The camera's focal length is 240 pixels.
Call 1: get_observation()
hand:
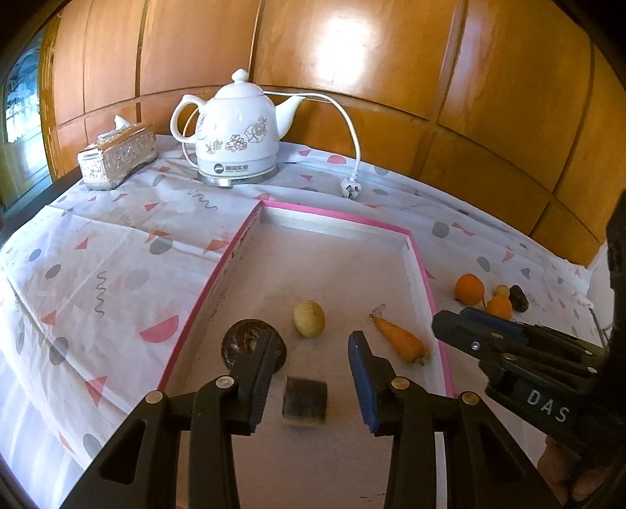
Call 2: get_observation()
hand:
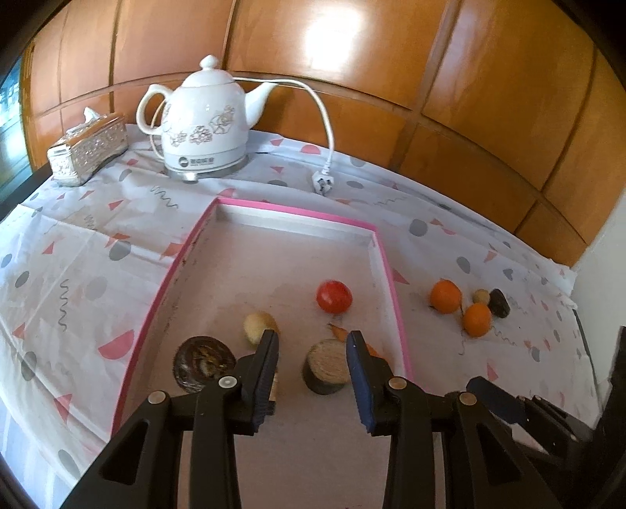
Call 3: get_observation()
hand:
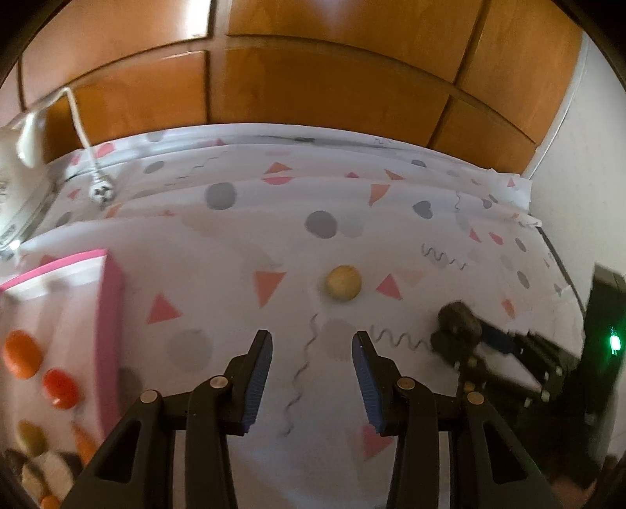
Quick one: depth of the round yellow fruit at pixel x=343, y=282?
roughly 17 cm

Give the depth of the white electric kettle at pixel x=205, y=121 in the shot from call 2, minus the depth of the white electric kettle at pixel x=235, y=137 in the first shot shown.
-5 cm

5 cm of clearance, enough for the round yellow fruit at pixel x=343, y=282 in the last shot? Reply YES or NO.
YES

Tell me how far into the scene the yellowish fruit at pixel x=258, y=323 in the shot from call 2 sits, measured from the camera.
roughly 16 cm

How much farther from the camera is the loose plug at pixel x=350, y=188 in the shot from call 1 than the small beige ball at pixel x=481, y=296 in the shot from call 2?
10 cm

